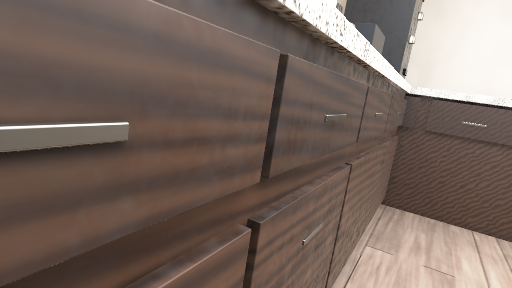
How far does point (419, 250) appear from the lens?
1.767 metres

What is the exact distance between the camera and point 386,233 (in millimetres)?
1930

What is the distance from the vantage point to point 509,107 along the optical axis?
80.12 inches

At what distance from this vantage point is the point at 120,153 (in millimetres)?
230

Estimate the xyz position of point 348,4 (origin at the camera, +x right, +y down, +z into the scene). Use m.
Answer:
(0.639, -0.963, 2.200)

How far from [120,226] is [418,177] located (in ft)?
8.061

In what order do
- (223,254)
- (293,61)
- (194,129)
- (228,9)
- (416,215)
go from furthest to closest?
1. (416,215)
2. (293,61)
3. (223,254)
4. (228,9)
5. (194,129)

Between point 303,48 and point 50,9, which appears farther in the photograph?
point 303,48

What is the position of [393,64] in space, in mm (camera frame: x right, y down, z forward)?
(905, -523, 2096)

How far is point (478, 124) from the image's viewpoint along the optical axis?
6.883ft

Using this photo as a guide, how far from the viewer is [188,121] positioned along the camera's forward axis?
11.27 inches

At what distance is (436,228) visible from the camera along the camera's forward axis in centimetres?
213.8

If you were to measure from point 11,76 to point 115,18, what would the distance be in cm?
7.1

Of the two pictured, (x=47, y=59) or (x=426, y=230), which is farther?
(x=426, y=230)

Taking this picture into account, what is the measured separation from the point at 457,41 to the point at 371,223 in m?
1.722

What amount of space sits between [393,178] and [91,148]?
98.31 inches

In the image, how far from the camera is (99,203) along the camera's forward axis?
224mm

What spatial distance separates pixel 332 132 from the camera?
718mm

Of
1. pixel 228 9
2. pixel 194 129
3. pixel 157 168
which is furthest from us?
pixel 228 9

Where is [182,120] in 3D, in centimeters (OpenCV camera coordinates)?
(-6.4, -2.1, 27.9)

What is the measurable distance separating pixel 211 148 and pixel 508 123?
2374 millimetres

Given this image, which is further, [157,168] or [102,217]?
[157,168]

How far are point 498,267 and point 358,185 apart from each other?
3.769 ft
